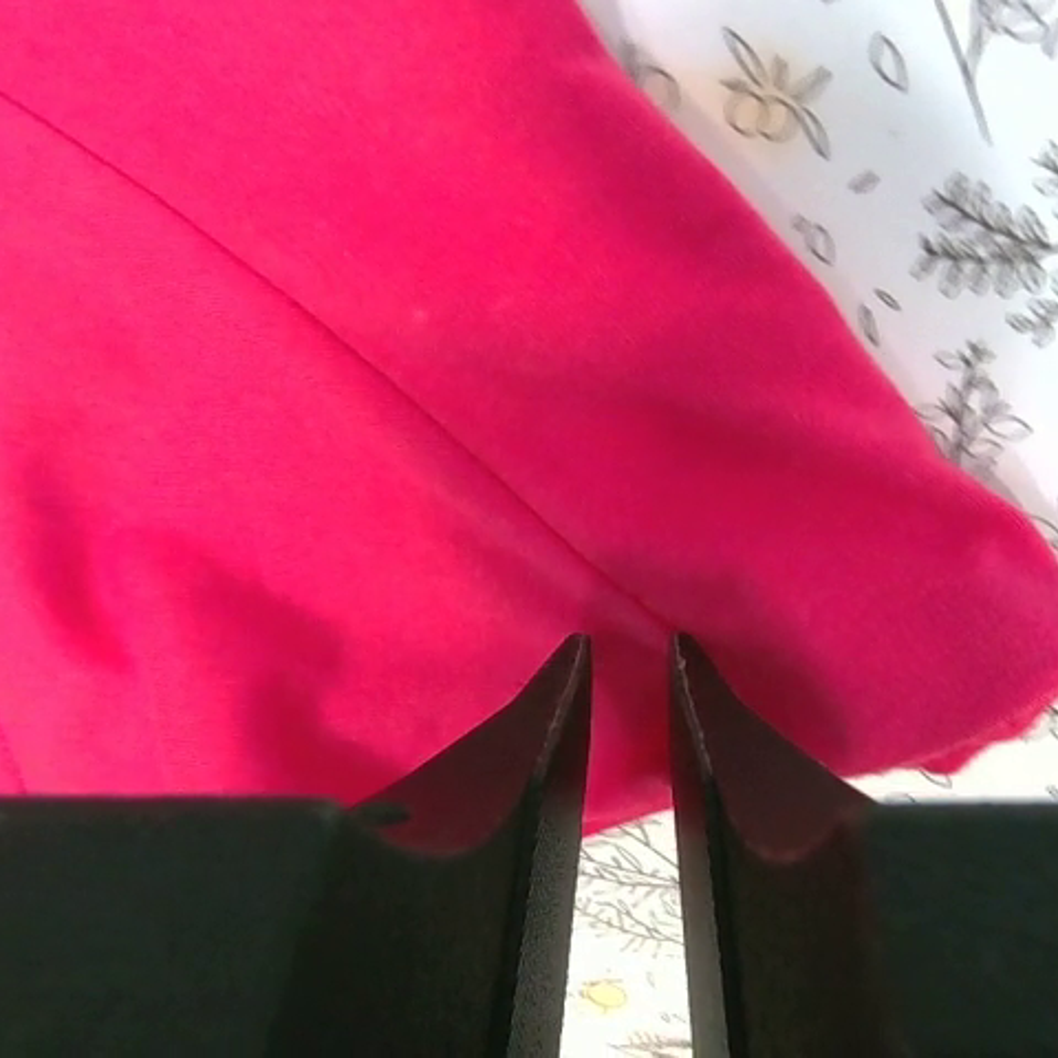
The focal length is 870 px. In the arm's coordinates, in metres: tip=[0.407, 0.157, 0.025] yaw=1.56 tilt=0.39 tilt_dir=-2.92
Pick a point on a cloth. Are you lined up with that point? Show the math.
Cloth: pixel (366, 364)
Where the gripper would land: (627, 650)
Gap right in the image ≈ -0.040 m
Gap up in the image ≈ 0.049 m
Image right, in the arm's axes = (cos(yaw), sin(yaw)) = (cos(1.56), sin(1.56)) = (0.011, 1.000)
Image up, in the arm's axes = (-sin(yaw), cos(yaw)) = (-1.000, 0.011)
Move = gap right × image right + gap up × image up = -0.040 × (0.011, 1.000) + 0.049 × (-1.000, 0.011) = (-0.049, -0.039) m
Goal = tip + move = (0.407, 0.157) + (-0.049, -0.039) = (0.358, 0.118) m
Length of the move = √((-0.049)² + (-0.039)²) = 0.063 m
Lined up (within 0.02 m)? 0.063 ≥ 0.02, so no
